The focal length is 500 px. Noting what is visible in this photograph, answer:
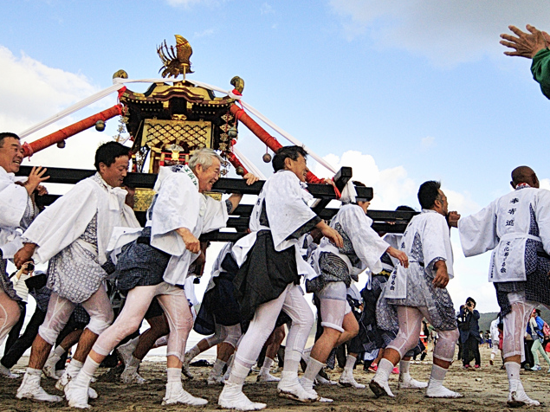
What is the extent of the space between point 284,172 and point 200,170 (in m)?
0.67

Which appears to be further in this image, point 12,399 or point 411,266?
point 411,266

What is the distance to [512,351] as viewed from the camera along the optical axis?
173 inches

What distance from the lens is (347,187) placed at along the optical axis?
4816mm

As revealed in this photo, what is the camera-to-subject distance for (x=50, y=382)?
512cm

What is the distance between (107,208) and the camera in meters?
3.86

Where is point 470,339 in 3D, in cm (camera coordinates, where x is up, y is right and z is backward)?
(-283, 414, -1122)

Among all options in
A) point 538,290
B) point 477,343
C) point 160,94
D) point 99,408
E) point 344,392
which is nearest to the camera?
point 99,408

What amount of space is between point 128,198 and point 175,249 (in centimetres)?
138

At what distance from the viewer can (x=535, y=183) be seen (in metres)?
4.84

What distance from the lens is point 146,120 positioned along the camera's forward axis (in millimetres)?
9256

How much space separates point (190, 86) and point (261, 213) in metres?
5.80

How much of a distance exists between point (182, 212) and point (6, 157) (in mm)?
1460

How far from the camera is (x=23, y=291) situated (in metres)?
6.44

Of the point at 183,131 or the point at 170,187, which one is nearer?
the point at 170,187

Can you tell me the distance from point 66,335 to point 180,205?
250 centimetres

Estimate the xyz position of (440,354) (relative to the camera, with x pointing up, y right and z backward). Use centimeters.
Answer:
(-134, 149, -477)

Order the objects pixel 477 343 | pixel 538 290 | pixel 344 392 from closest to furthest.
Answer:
pixel 538 290, pixel 344 392, pixel 477 343

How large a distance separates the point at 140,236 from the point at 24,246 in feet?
2.63

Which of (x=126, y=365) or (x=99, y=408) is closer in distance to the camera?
(x=99, y=408)

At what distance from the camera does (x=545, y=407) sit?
4150 millimetres

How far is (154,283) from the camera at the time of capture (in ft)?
11.6

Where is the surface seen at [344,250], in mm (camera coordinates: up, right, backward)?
(-396, 617, -4628)
